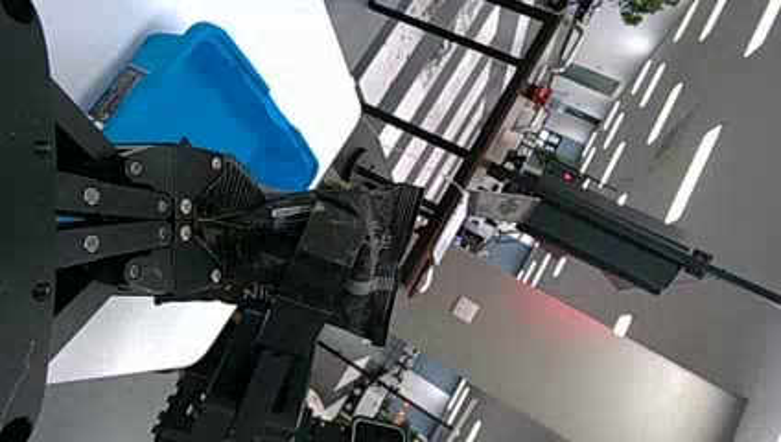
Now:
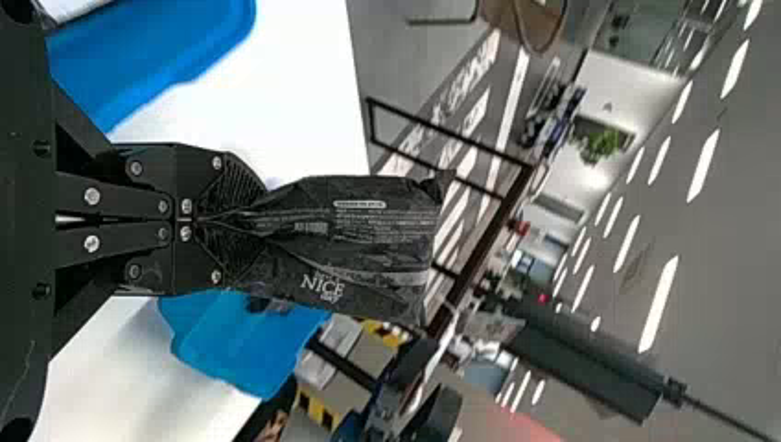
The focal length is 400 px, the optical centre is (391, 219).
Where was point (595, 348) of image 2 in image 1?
[613, 222]
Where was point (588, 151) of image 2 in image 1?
[630, 9]
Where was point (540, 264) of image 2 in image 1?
[568, 142]
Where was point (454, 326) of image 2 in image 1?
[464, 207]
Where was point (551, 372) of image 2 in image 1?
[566, 249]
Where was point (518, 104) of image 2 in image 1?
out of view
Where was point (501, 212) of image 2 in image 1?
[519, 77]
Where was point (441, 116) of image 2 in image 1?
out of view
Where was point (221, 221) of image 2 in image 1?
moved
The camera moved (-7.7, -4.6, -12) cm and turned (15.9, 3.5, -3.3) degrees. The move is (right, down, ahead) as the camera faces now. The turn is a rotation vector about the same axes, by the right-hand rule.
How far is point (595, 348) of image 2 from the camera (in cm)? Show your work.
Same point in image 1: (613, 222)
Lens distortion: small
Corrected for the turn = (613, 222) rotated by (-15.9, -3.5, 3.3) degrees = (587, 347)
Disparity in x = 587 - 595 = -8 px, too small to triangulate
Depth ≈ 178.8 cm
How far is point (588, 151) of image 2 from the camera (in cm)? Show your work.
Same point in image 1: (630, 9)
Lens distortion: small
Corrected for the turn = (630, 9) rotated by (-15.9, -3.5, 3.3) degrees = (586, 151)
Disparity in x = 586 - 588 = -2 px, too small to triangulate
Depth ≈ 873.1 cm
